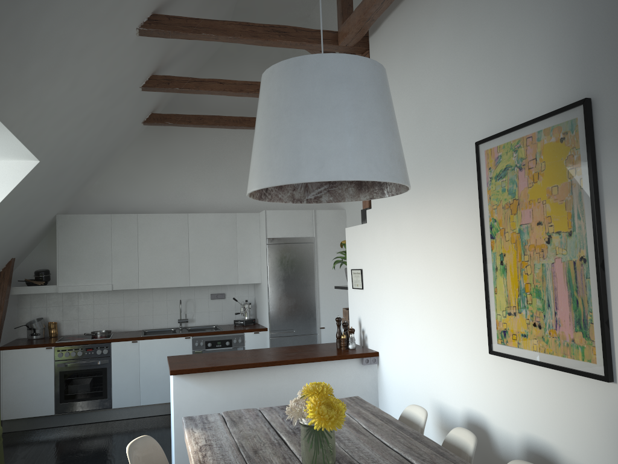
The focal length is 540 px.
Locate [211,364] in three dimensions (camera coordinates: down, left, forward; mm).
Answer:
(1029, 760, 4175)

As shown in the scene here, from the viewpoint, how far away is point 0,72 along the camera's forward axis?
9.20 ft

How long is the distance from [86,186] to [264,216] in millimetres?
2195

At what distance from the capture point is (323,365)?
4.35 metres

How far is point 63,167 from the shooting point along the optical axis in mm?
5079

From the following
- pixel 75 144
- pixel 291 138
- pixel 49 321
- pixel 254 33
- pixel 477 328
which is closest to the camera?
pixel 291 138

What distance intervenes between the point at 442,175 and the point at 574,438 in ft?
5.53

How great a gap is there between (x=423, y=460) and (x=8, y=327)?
5.79 metres

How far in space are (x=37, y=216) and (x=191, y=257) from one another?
1.80 metres

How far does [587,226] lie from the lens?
2.27 metres

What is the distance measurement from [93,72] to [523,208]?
3.14 m

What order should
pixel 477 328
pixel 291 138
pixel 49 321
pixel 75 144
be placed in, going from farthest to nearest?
1. pixel 49 321
2. pixel 75 144
3. pixel 477 328
4. pixel 291 138

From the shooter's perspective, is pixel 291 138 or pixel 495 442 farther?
pixel 495 442

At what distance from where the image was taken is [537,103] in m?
2.58

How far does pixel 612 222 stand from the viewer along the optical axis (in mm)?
2175

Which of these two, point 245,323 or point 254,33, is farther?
point 245,323

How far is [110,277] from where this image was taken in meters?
6.35

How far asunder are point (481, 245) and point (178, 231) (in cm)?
444

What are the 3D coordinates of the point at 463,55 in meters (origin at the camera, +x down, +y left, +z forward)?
(-1.05, -0.92, 3.18)

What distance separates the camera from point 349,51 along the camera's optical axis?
15.2 feet

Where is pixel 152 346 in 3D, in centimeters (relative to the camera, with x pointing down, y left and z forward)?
(131, 179, 615)

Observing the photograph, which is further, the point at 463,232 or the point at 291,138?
the point at 463,232

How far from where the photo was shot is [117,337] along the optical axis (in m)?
6.17
